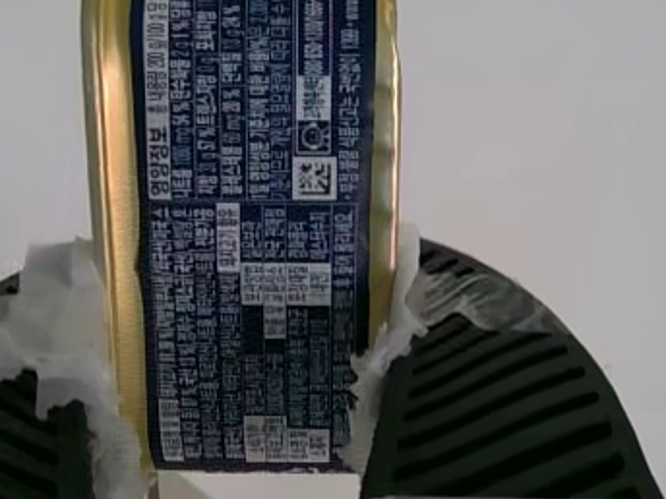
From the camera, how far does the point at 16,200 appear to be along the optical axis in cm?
62.3

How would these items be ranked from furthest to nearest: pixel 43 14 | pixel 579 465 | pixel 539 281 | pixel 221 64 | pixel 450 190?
1. pixel 539 281
2. pixel 450 190
3. pixel 43 14
4. pixel 221 64
5. pixel 579 465

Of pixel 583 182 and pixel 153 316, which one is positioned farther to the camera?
pixel 583 182

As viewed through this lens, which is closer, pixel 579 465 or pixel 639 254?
pixel 579 465

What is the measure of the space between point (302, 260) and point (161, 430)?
0.035 meters

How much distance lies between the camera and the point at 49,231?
658 mm

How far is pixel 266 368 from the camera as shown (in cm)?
11.5

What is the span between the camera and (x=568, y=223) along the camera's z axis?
78.5cm

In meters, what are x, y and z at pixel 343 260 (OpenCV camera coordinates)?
(0.001, 0.002, 0.112)

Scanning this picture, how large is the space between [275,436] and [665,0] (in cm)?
62.0

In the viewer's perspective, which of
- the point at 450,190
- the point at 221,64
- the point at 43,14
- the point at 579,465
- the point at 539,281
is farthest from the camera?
the point at 539,281

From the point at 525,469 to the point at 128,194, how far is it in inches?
2.57

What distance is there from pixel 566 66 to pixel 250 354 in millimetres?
597

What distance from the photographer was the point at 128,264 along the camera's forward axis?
0.111 m

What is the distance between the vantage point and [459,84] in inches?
25.10

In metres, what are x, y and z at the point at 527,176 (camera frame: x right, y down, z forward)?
(0.185, -0.069, 0.727)

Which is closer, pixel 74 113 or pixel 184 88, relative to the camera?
pixel 184 88

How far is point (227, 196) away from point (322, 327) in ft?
0.080

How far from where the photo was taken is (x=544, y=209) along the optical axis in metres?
0.763

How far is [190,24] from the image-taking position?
0.106 m

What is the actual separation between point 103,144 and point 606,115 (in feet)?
2.158

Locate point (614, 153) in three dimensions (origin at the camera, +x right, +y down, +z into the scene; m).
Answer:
(0.268, -0.091, 0.730)

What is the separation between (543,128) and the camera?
0.690m
